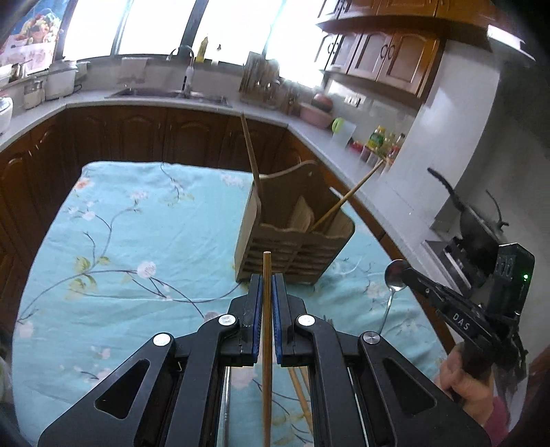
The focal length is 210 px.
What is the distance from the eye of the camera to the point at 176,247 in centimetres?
32.9

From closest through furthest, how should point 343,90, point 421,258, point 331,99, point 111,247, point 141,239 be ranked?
point 111,247 → point 141,239 → point 421,258 → point 343,90 → point 331,99

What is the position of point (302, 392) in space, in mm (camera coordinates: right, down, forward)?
(48, 213, 207)

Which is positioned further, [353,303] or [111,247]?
[353,303]

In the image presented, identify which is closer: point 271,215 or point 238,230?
point 271,215

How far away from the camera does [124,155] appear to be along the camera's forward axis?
1.042 meters

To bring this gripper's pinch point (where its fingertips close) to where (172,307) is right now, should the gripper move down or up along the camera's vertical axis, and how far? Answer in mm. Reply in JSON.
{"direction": "down", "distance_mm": 75}

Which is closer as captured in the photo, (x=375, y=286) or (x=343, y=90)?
(x=375, y=286)

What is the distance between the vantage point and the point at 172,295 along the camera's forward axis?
26.4 centimetres

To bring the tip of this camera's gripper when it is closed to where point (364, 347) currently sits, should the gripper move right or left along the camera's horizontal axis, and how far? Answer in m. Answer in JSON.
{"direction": "right", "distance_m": 0.033}

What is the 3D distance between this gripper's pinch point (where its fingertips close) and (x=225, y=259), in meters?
0.226

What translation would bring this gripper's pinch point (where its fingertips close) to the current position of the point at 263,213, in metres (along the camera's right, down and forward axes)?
(-0.002, -0.053, 0.170)

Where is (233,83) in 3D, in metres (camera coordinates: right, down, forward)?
(-0.249, -1.126, 1.391)

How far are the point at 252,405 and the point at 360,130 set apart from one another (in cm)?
161.4

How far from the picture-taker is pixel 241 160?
130.0 centimetres

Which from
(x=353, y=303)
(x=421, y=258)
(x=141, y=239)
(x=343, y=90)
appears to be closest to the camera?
(x=141, y=239)

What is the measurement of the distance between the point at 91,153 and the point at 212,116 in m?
0.816

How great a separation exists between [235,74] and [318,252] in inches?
64.81

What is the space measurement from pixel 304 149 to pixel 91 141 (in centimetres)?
126.4

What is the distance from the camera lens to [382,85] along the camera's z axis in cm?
84.2

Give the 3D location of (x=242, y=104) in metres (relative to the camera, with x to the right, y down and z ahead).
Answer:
(-0.158, -0.862, 1.324)

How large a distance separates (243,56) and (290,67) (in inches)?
17.20

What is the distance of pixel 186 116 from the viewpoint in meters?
1.015

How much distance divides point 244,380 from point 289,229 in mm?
199

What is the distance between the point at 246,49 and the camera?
131.8 cm

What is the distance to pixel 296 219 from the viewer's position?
0.993 ft

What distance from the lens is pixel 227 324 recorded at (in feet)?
0.227
